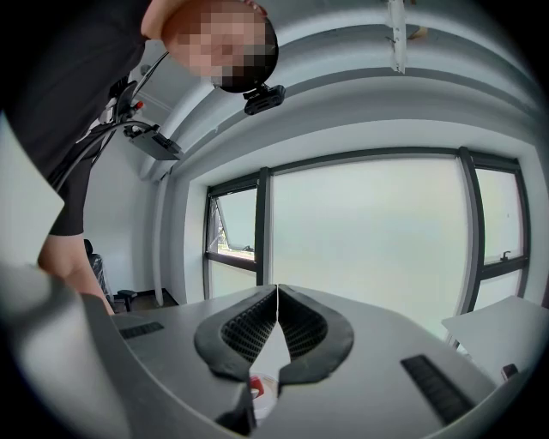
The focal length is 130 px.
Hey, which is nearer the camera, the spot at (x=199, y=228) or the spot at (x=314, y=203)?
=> the spot at (x=314, y=203)
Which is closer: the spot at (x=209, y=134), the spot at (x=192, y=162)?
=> the spot at (x=209, y=134)
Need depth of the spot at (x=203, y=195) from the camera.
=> 4.8 ft
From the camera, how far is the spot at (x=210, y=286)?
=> 4.8 ft
